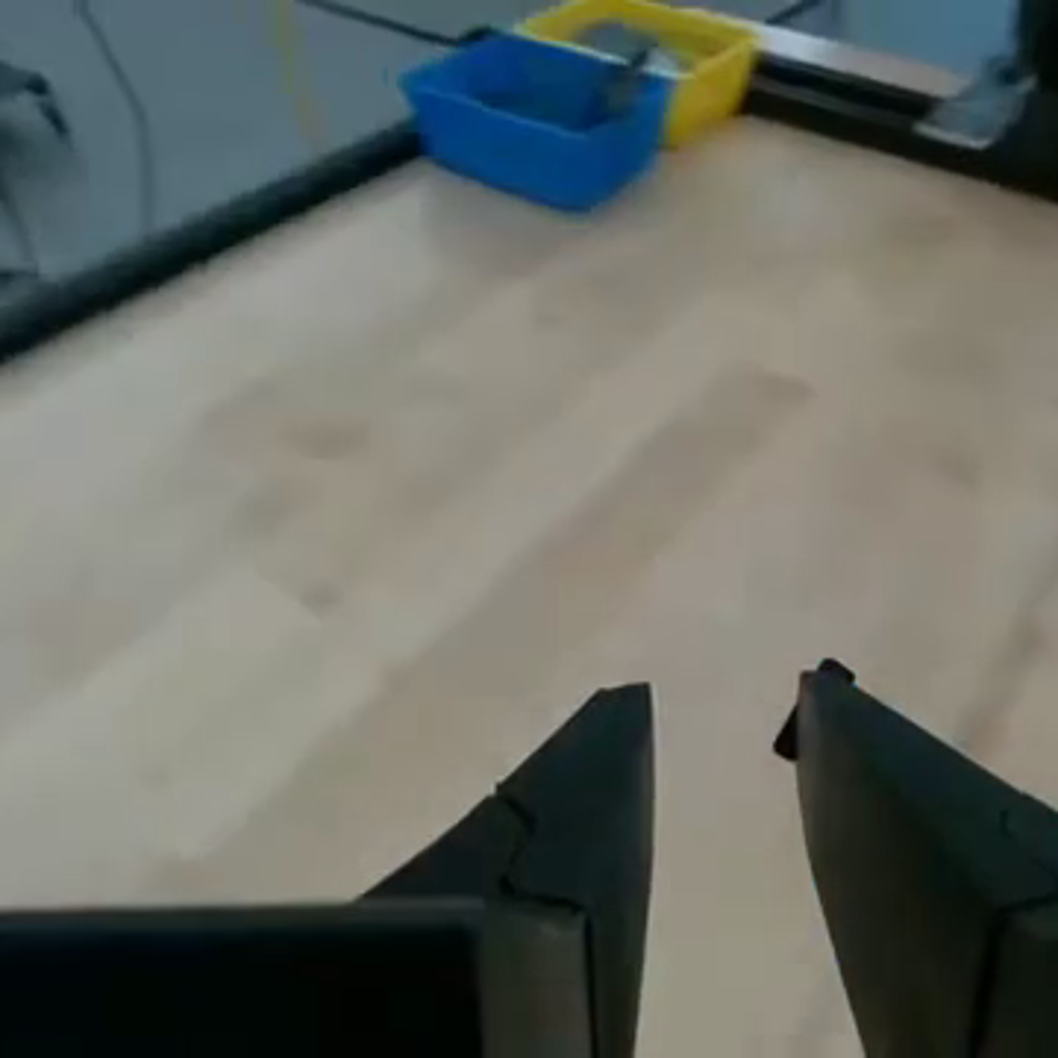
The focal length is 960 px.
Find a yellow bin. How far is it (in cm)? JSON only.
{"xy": [718, 48], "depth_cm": 71.2}
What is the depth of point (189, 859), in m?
0.310
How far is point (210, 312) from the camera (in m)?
0.526
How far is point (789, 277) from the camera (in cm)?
56.0
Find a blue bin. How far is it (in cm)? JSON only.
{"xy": [495, 145], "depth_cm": 60.8}
